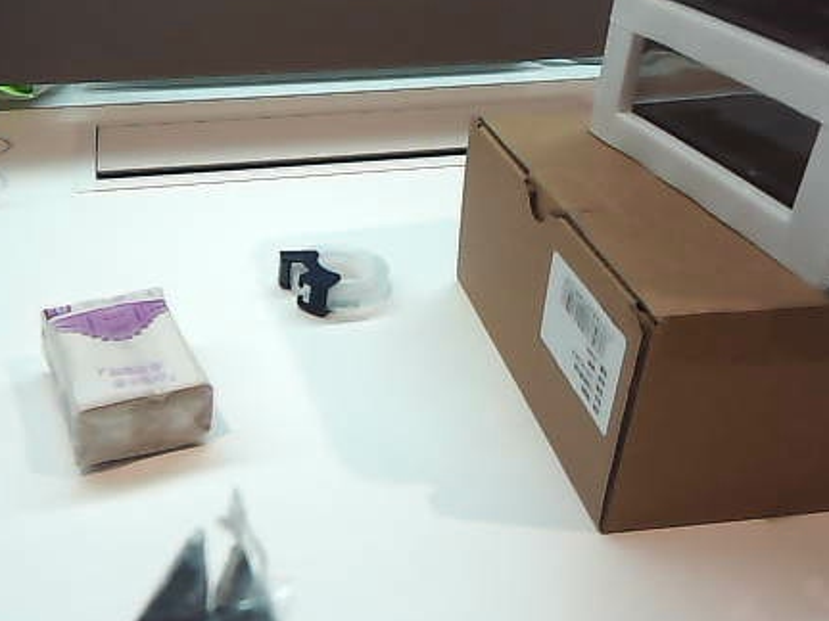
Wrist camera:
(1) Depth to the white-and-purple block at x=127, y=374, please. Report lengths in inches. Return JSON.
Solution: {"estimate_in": 12.8}
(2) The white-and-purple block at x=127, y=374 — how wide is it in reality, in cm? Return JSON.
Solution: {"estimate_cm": 5.2}
